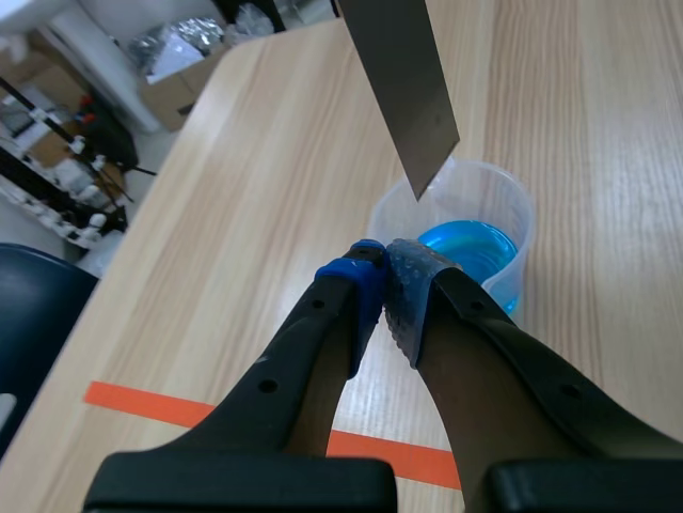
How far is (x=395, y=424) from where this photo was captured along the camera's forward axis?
0.895 ft

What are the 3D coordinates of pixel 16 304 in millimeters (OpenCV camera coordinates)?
(-400, 49, 505)

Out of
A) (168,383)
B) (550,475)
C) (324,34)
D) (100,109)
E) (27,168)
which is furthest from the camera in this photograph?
(100,109)

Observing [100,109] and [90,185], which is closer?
[90,185]

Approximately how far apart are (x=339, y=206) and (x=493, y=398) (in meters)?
0.327

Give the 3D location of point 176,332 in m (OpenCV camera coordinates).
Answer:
(-0.154, 0.063, 0.382)

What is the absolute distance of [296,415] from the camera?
0.207 feet

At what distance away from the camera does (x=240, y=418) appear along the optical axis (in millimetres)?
61

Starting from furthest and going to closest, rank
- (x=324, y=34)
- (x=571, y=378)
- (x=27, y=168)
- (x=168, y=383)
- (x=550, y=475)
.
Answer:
1. (x=27, y=168)
2. (x=324, y=34)
3. (x=168, y=383)
4. (x=571, y=378)
5. (x=550, y=475)

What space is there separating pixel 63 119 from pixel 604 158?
2420 millimetres

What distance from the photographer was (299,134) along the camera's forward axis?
47.4 cm

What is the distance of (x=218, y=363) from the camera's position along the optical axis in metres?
0.348

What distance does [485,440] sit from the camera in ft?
0.266

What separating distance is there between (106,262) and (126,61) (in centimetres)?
109.3

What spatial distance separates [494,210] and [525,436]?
225 mm

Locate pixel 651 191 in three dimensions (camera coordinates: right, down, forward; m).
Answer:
(0.217, -0.051, 0.295)

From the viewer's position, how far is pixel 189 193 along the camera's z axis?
19.25 inches

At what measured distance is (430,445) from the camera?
0.849 feet

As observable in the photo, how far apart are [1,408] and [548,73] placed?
0.716m

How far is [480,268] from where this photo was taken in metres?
0.294

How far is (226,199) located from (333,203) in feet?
0.440

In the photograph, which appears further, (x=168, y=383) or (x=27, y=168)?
(x=27, y=168)

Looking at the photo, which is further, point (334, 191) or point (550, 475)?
point (334, 191)
